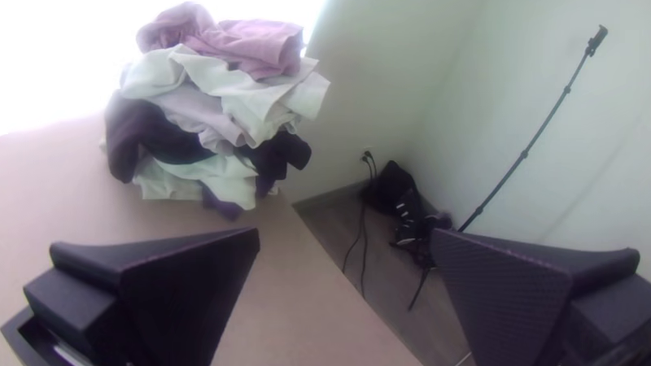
### How far do you reckon the stand at (522,156) is from the surface at (405,30) in centimeters? Return JSON.
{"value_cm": 69.4}

### Give me the range from the camera to the stand at (522,156). Use centimeters. Return JSON.
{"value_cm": 87.7}

### Find the depth of the surface at (383,125). Use centimeters. Return JSON.
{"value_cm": 140.1}

### is the surface at (405,30) closer than 220 centimeters to the camera
Return JSON.
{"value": true}

### distance from the surface at (353,162) to the surface at (383,125) in centimeters? Return JSON.
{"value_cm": 25.6}

### How much distance separates the camera from the surface at (125,225) in centimeters? Return JSON.
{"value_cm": 29.8}

### Estimate depth: the surface at (294,45). Use centimeters. Return JSON.
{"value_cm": 30.8}

### depth from camera for the surface at (495,84)
Use centimeters. Return JSON.
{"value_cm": 117.7}

